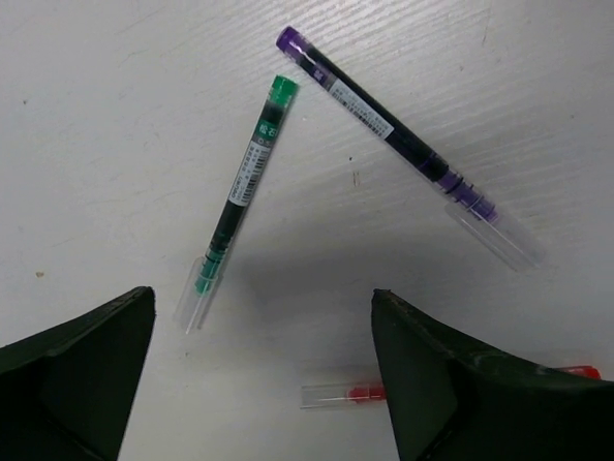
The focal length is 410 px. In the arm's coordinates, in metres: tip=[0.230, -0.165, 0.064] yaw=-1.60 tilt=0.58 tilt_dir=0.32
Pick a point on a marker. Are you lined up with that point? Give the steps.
Marker: at (474, 212)
Spot straight below the gripper: (289, 249)
Gap right in the picture: about 0.079 m
Gap up in the picture: about 0.025 m
Picture right, in the arm's axes = (cos(yaw), sin(yaw)) = (cos(-1.60), sin(-1.60)) = (-0.029, -1.000)
Picture up, in the arm's axes = (-sin(yaw), cos(yaw)) = (1.000, -0.029)
Move = gap right * picture right + gap up * picture up = 0.079 * (-0.029, -1.000) + 0.025 * (1.000, -0.029) = (0.023, -0.080) m
Goal = tip + move = (0.230, -0.165) + (0.023, -0.080) = (0.253, -0.245) m
Length of the move = sqrt(0.023^2 + (-0.080)^2) = 0.083 m
Lined up (within 0.02 m)? 0.083 >= 0.02, so no
